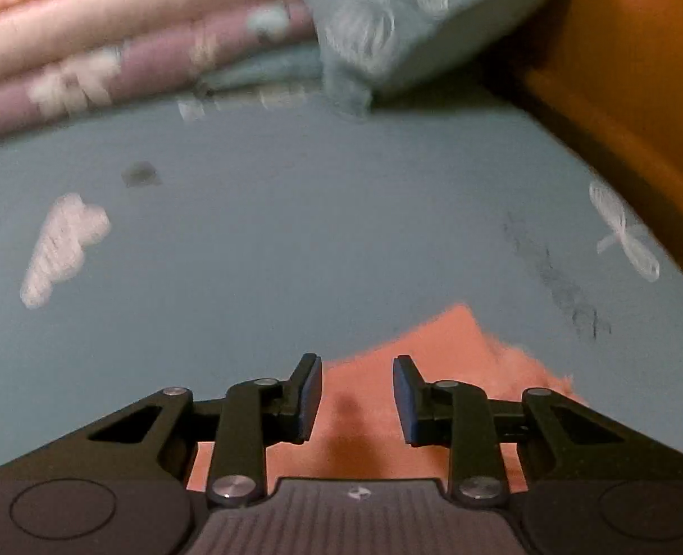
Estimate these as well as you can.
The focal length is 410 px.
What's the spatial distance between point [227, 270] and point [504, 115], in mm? About 387mm
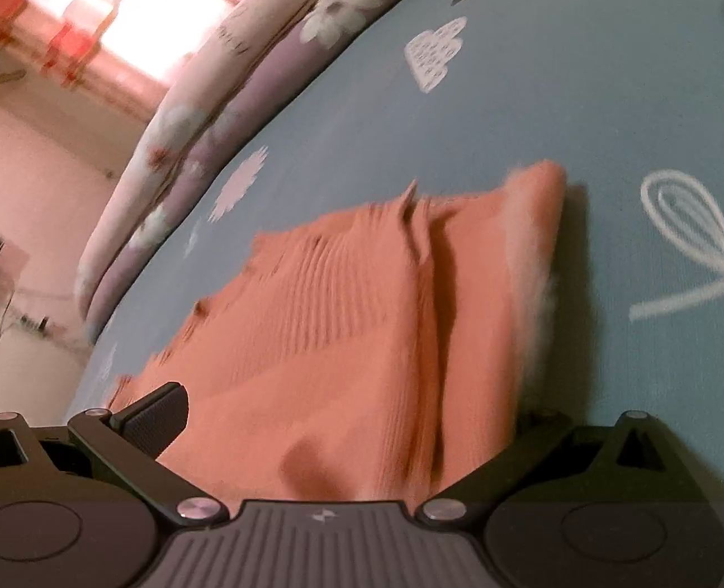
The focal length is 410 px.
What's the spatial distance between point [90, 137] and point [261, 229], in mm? About 2630mm
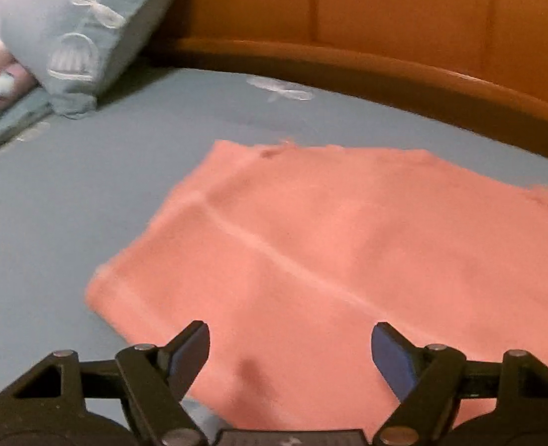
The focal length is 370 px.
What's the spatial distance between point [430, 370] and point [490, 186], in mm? About 290mm
